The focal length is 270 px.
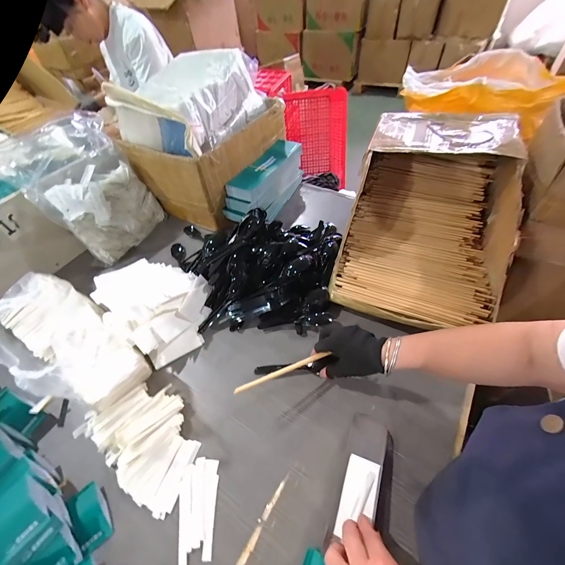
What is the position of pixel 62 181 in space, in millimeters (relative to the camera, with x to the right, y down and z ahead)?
(-532, -244, 654)

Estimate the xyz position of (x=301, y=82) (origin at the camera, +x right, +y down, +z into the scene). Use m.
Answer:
(0.147, -1.546, 2.085)

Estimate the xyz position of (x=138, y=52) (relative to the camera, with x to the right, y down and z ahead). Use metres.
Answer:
(-0.539, -0.861, 1.014)

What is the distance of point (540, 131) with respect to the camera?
509 mm

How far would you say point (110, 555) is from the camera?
0.367 metres

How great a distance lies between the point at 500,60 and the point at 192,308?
109.0 centimetres

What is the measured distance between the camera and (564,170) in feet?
1.437

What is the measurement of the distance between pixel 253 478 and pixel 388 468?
0.202 meters

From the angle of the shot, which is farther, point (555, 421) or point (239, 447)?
point (239, 447)

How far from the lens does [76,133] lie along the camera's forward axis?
65.7 centimetres

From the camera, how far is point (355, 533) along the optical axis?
32.3cm

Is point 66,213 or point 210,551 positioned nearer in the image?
point 210,551

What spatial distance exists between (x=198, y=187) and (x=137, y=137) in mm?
221

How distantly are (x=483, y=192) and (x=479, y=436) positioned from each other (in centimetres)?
56.4

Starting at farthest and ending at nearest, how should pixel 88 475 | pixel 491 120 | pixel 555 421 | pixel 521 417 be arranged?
pixel 491 120, pixel 88 475, pixel 521 417, pixel 555 421

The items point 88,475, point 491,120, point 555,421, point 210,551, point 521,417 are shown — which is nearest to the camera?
point 555,421

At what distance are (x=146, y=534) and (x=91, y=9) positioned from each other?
4.974 ft

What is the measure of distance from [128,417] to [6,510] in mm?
162

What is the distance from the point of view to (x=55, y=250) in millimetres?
699

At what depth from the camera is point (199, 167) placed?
62.3 cm

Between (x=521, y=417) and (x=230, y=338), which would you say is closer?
(x=521, y=417)

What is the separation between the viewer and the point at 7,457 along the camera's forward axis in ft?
1.274

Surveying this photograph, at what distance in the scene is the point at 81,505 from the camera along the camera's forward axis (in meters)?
0.395
